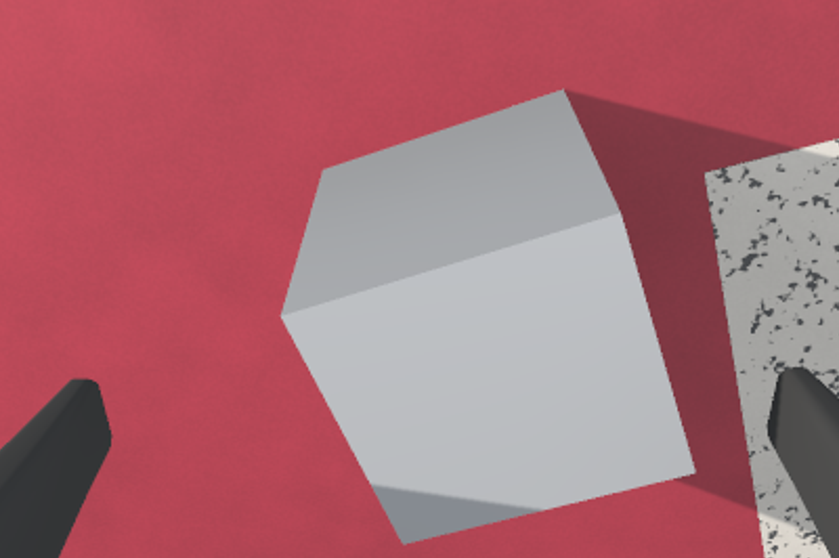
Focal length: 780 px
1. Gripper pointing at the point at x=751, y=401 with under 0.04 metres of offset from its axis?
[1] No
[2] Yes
1
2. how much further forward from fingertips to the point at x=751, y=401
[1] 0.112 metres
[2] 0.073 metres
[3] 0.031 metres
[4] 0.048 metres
3
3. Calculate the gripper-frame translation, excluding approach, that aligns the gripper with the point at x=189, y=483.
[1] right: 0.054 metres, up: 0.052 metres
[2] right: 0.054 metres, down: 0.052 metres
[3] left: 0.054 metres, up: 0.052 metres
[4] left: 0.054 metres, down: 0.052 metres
4
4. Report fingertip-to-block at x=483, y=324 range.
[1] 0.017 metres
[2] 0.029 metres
2
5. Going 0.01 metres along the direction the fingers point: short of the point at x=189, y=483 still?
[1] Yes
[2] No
1
